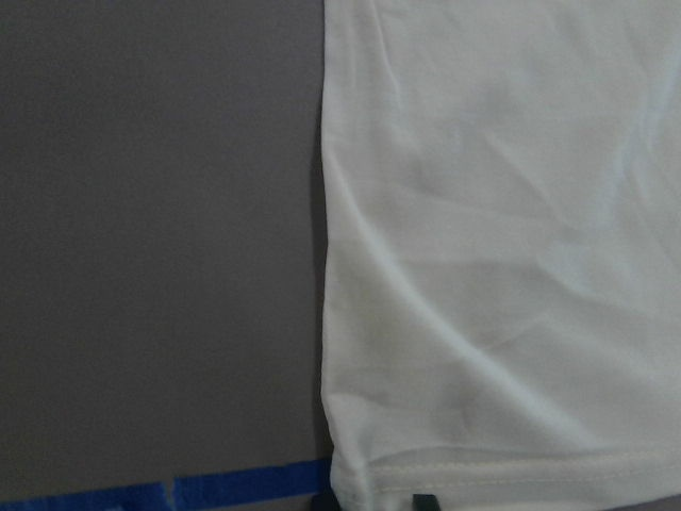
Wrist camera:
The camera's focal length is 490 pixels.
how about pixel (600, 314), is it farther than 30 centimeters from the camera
No.
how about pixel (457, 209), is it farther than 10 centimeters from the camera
Yes.
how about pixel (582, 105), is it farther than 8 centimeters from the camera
Yes.
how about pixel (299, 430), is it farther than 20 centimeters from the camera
No.
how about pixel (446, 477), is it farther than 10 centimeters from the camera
Yes.
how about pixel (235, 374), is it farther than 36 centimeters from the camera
No.
